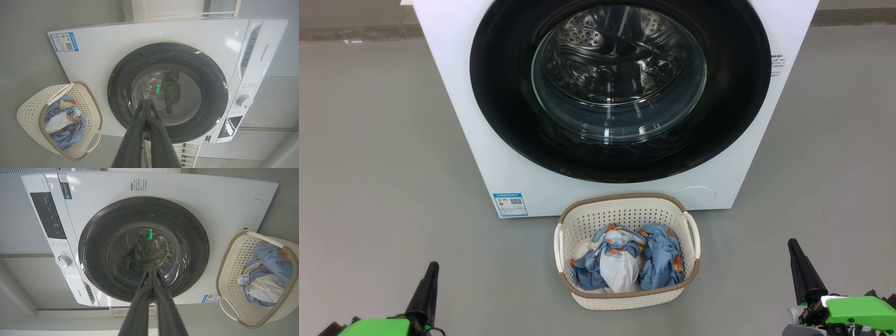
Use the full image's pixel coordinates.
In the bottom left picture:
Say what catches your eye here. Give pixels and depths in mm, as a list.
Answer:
- basket (236, 261): 461 mm
- door (194, 238): 400 mm
- dial (63, 260): 442 mm

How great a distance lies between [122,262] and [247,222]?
504 mm

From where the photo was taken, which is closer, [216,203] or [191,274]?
[216,203]

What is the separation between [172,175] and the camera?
0.324 m

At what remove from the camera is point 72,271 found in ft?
1.621

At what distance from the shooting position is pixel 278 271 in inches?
12.40

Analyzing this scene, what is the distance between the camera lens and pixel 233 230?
1.385ft

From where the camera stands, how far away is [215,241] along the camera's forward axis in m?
0.445

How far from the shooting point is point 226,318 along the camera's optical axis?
2.245 feet

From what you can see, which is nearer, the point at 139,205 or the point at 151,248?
the point at 139,205

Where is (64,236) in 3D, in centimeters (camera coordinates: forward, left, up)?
(40.8, 30.6, 5.4)

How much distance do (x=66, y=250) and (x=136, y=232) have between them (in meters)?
0.275

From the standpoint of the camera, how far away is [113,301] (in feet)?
2.029

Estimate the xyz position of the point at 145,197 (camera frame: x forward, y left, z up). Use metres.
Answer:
(0.328, 0.013, 0.154)

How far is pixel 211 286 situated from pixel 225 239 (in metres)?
0.269

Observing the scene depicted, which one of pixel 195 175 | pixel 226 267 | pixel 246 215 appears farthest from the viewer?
pixel 226 267

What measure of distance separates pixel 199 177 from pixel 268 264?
333 millimetres

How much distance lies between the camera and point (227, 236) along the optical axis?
435mm
